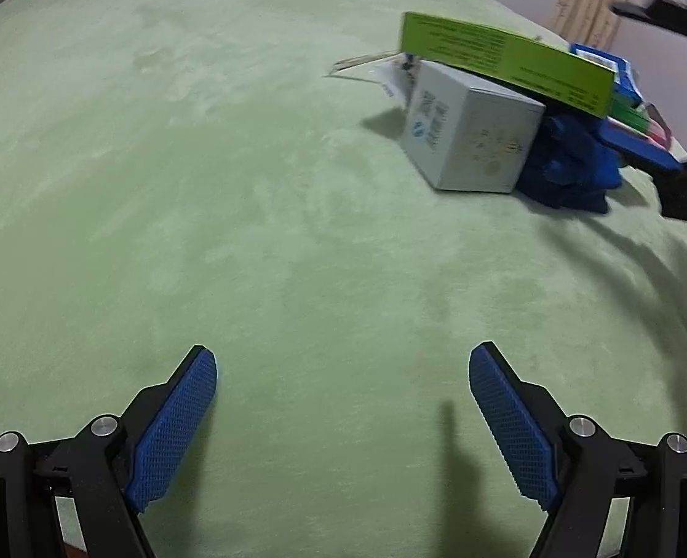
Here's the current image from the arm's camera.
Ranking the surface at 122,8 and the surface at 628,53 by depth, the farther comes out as the surface at 628,53.
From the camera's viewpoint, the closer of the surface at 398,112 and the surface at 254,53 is the surface at 398,112.
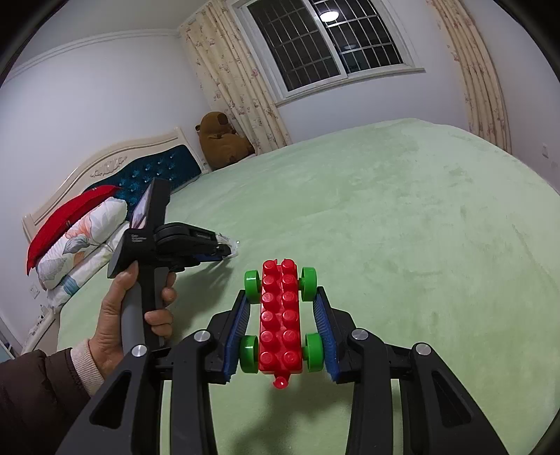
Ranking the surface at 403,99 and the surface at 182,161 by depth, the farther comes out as the surface at 182,161.
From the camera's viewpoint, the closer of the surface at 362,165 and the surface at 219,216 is the surface at 362,165.
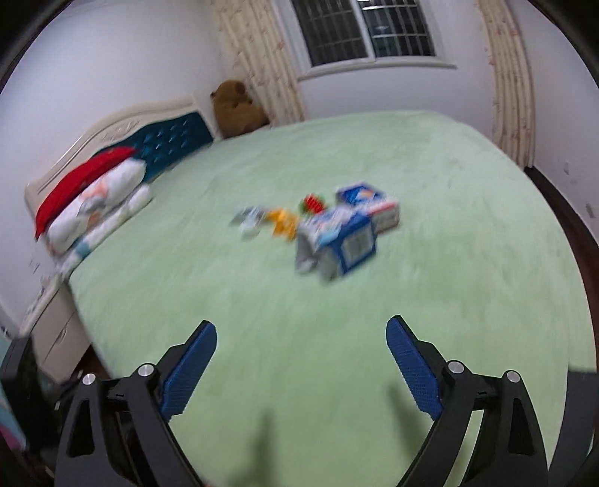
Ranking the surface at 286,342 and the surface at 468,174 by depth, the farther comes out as the surface at 468,174.
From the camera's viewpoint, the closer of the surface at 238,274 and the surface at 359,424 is the surface at 359,424.
